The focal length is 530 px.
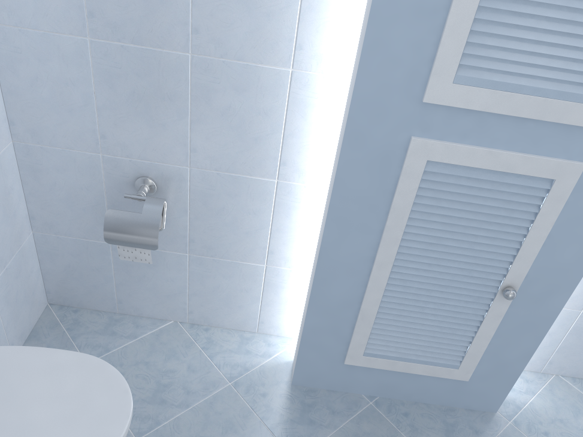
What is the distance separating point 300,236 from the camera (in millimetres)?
1644

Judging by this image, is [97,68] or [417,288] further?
[417,288]

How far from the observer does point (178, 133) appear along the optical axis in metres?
1.46

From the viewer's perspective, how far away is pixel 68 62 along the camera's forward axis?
1.36 meters

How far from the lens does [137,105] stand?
1.42 m

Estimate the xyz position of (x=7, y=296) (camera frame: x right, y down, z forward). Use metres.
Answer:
(-0.86, 0.24, 1.61)

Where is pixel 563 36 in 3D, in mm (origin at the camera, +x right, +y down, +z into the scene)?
(533, -357, 1039)

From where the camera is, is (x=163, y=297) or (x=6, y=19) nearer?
(x=6, y=19)

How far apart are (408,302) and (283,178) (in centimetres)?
50

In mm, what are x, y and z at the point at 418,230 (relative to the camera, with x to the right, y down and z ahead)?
(322, 30, 1344)

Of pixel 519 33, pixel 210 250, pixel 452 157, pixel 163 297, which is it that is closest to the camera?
pixel 519 33

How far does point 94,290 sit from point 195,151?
71cm

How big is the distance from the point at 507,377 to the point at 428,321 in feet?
1.22

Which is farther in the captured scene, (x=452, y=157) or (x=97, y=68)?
(x=97, y=68)

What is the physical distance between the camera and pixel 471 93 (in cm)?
111

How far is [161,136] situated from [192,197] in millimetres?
213

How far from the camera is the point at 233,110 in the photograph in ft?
4.61

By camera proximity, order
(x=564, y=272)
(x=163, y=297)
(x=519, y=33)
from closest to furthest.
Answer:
(x=519, y=33)
(x=564, y=272)
(x=163, y=297)

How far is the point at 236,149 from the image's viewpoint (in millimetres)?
1475

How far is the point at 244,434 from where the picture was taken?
1613 millimetres

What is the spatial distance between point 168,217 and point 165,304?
391mm

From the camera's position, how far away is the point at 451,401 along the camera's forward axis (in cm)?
176

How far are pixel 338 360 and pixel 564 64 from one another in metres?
1.06
